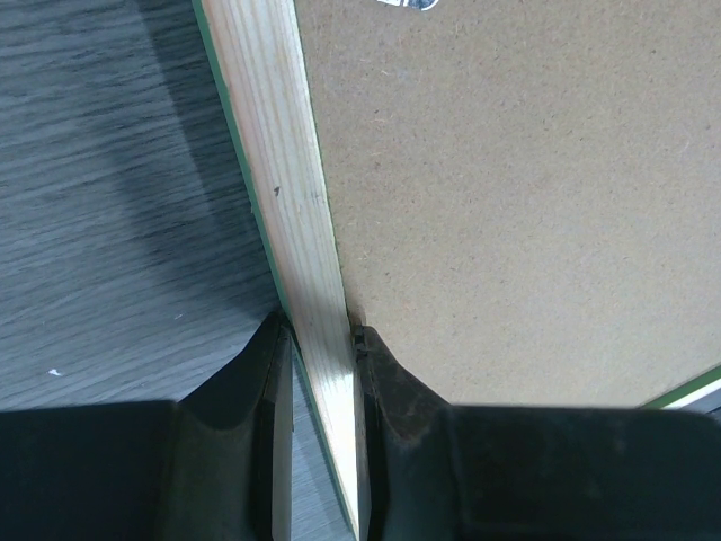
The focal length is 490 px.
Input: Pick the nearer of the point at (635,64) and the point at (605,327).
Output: the point at (635,64)
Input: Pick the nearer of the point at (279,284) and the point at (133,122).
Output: the point at (133,122)
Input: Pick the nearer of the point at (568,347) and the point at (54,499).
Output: the point at (54,499)
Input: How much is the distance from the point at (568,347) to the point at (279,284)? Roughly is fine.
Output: 14cm
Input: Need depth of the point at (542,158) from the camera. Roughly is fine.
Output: 14cm
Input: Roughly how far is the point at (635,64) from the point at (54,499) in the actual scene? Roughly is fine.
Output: 16cm
